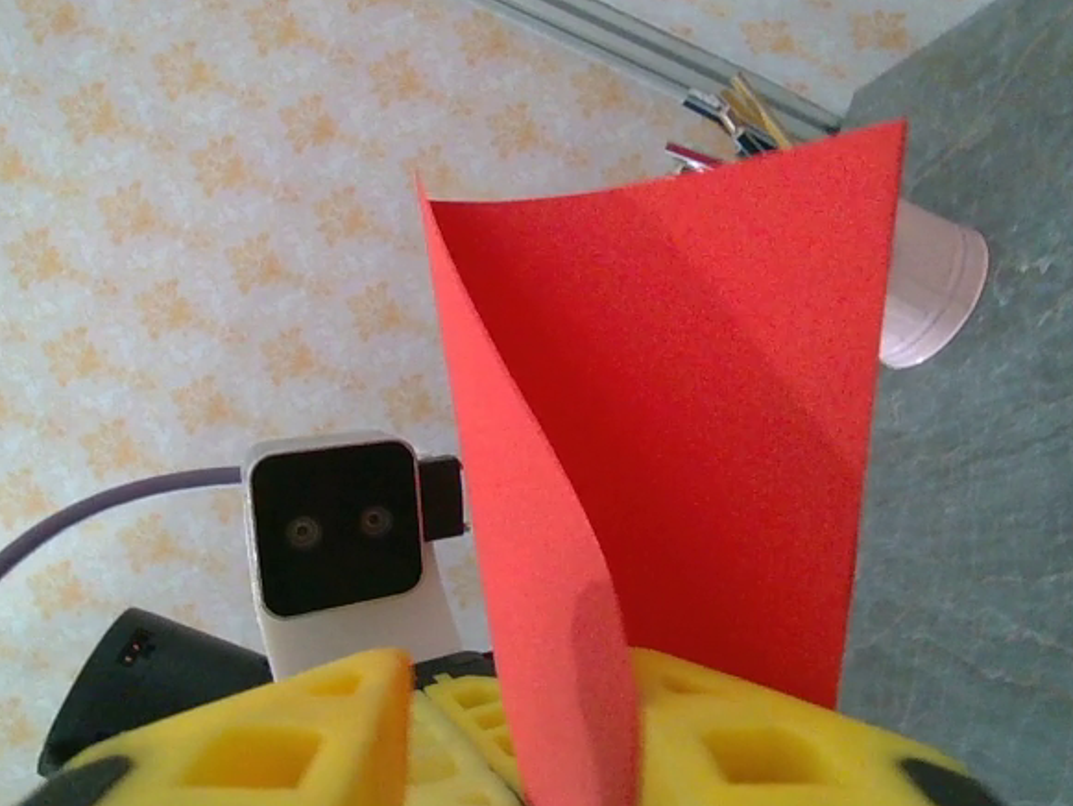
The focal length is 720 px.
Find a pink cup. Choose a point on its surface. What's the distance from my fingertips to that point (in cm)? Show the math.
Where the fingertips would meet: pixel (512, 681), depth ≈ 9.3 cm
Pink cup: pixel (939, 257), depth ≈ 40.0 cm
Forward = object depth - fingertip depth = 40.0 - 9.3 = 30.7 cm
Right of the fingertips ≈ 24.0 cm
Down from the fingertips ≈ -12.0 cm
Distance = √(forward² + right² + down²) = √(30.7² + 24.0² + (-12.0)²) = 40.8 cm
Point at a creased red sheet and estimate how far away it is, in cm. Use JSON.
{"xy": [663, 342], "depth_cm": 9.9}
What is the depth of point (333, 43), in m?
0.68
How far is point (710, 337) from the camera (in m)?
0.10
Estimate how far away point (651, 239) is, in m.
0.10
